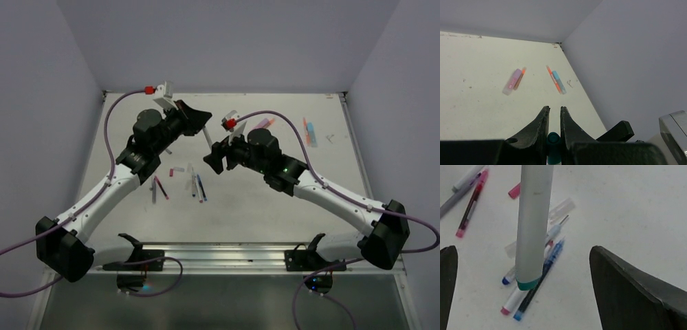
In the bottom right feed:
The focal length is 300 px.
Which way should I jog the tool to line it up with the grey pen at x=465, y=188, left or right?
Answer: Left
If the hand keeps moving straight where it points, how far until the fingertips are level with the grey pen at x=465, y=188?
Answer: 232 millimeters
